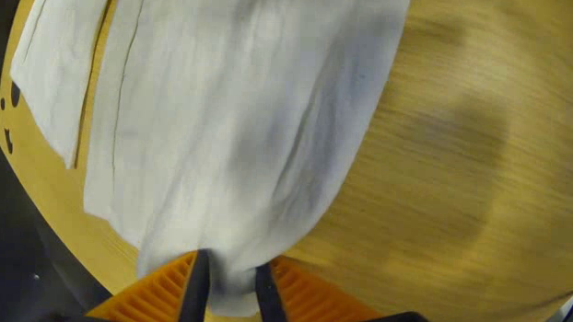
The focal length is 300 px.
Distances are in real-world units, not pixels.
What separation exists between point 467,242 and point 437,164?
0.042 meters

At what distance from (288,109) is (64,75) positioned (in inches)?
9.47

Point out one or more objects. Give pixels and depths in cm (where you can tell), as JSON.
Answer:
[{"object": "wooden counter", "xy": [508, 90]}, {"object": "thinner-looking leg", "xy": [66, 36], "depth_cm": 20.3}]

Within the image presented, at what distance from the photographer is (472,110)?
0.095 metres

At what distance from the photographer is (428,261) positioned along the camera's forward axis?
0.111 metres

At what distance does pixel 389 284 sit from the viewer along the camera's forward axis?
0.120m

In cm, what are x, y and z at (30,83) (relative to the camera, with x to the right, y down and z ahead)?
(-31.4, -10.0, 25.1)

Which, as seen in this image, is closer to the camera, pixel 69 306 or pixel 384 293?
pixel 384 293

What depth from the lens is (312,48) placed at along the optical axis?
11.1 cm

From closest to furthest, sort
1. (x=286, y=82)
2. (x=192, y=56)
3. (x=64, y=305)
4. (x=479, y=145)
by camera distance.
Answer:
(x=479, y=145), (x=286, y=82), (x=192, y=56), (x=64, y=305)

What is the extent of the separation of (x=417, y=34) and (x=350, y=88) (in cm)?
3.8

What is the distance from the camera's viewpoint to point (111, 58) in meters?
0.172

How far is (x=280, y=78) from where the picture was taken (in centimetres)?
11.8

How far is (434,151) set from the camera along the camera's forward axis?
105 millimetres

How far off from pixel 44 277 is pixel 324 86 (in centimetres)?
64.0

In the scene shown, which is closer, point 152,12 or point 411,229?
point 411,229

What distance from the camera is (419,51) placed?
3.92 inches

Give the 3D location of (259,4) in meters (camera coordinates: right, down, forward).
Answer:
(-0.010, -0.082, 0.118)
